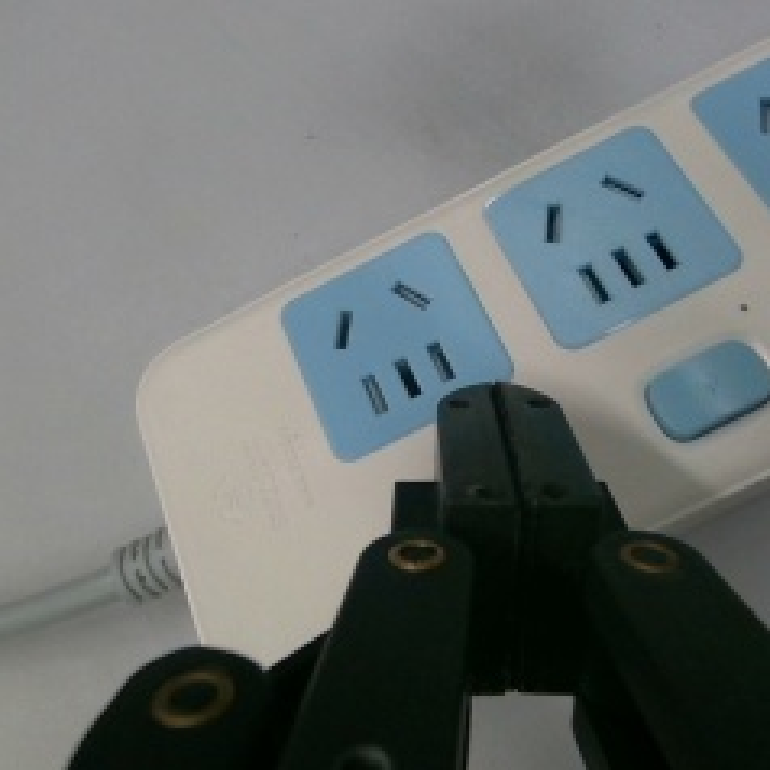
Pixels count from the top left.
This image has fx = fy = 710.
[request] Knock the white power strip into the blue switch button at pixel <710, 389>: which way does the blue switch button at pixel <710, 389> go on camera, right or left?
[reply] right
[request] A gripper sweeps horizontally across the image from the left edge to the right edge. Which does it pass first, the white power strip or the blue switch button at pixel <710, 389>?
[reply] the white power strip
